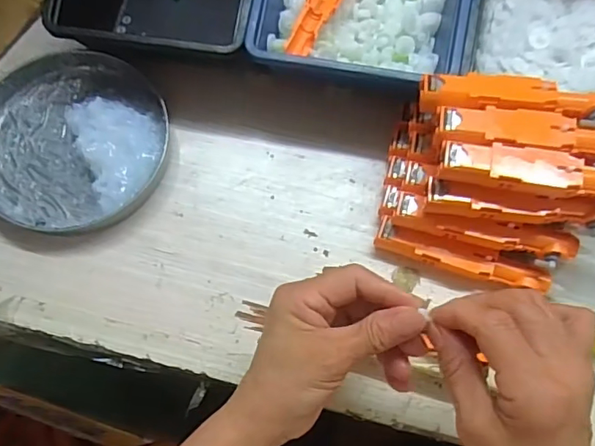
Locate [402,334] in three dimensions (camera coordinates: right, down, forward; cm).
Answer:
(5.3, 5.7, 25.8)

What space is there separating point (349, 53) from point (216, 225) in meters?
0.156

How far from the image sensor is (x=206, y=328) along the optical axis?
35.6 centimetres

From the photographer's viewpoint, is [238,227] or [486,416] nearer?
[486,416]

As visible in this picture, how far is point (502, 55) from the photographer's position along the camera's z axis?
0.391 metres

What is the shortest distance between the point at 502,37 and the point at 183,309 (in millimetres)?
302

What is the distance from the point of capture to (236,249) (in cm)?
37.7

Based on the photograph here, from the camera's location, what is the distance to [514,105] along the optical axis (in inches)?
12.97

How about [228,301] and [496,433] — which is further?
[228,301]

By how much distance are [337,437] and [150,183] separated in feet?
1.065

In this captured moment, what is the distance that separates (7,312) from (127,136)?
6.00 inches

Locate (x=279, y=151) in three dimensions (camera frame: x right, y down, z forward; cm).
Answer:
(-1.4, -5.3, 40.6)

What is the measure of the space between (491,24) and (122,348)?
0.350m

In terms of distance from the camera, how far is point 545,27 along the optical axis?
39.7cm

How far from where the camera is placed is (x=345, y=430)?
527 mm

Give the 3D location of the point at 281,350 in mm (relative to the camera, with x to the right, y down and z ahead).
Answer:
(-8, 65, 258)

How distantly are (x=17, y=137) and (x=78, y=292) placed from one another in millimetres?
136

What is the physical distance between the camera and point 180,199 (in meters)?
0.390

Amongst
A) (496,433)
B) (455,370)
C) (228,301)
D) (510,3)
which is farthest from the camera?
(510,3)

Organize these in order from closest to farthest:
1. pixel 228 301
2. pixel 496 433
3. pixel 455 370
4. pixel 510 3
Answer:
pixel 496 433 → pixel 455 370 → pixel 228 301 → pixel 510 3

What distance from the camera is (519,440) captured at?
0.214 metres

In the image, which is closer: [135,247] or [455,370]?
[455,370]

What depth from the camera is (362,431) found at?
52.9 centimetres
